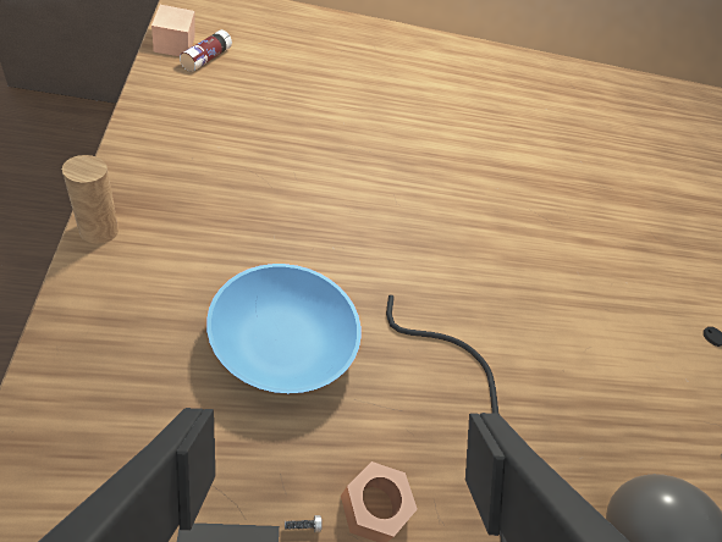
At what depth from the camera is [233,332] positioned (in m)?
0.370

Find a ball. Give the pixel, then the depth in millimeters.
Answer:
[674, 529], 295 millimeters

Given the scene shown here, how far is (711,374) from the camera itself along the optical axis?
1.522ft

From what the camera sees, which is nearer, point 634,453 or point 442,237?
point 634,453

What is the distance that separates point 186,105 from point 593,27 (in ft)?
2.008

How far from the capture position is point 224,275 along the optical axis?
1.342 feet

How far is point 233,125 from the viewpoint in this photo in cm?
53.1

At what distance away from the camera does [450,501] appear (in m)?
0.336

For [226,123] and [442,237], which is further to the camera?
[226,123]

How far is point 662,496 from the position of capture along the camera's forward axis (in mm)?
308

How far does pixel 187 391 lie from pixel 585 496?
0.284m

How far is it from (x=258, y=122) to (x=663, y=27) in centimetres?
64.6

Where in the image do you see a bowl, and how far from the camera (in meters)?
(284, 328), 0.385 meters

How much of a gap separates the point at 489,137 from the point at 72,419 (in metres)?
0.520

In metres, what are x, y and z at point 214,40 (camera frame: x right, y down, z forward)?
(-0.165, -0.258, 0.586)

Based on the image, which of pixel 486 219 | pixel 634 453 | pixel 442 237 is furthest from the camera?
pixel 486 219

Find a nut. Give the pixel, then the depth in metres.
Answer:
(395, 493), 0.319 metres

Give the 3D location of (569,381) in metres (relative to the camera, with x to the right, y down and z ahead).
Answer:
(0.168, 0.089, 0.422)

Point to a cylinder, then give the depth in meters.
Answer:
[91, 198], 0.365 meters

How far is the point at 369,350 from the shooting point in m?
0.396

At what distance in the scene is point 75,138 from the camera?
1520mm

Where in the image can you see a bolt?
(304, 524)
